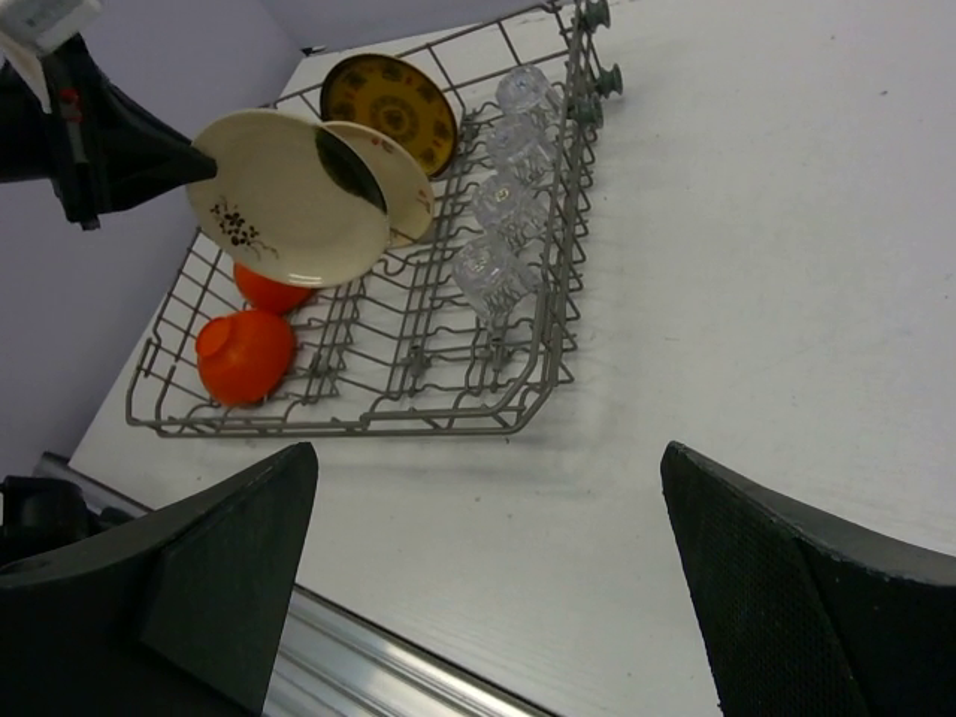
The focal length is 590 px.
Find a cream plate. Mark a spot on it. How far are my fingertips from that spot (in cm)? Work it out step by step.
Where the fingertips would meet: pixel (484, 438), depth ≈ 14.9 cm
Cream plate: pixel (399, 175), depth ≈ 56.5 cm
Forward = object depth − fingertip depth = 56.5 − 14.9 = 41.6 cm
Right of the fingertips ≈ -8.6 cm
Down from the fingertips ≈ -20.3 cm
Total distance = √(forward² + right² + down²) = √(41.6² + (-8.6)² + (-20.3)²) = 47.1 cm
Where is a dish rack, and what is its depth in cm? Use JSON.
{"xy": [396, 359], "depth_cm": 55.7}
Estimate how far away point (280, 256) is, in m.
0.477
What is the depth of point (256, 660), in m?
0.112
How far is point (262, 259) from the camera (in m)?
0.476
